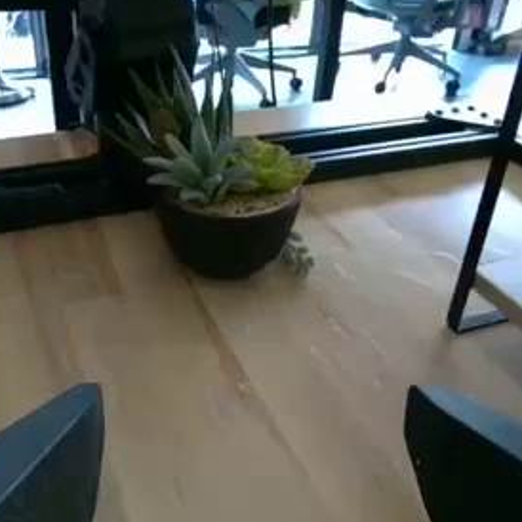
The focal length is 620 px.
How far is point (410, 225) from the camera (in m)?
0.494
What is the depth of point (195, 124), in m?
0.380
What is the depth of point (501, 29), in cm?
349.2
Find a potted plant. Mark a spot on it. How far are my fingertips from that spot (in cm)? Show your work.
Where the fingertips would meet: at (259, 407), depth: about 10.9 cm
Potted plant: at (229, 178), depth: about 38.3 cm
Forward = object depth - fingertip depth = 38.3 - 10.9 = 27.4 cm
Right of the fingertips: about 0.8 cm
Down from the fingertips: about -9.6 cm
Straight-line distance = sqrt(forward^2 + right^2 + down^2) = sqrt(27.4^2 + 0.8^2 + (-9.6)^2) = 29.0 cm
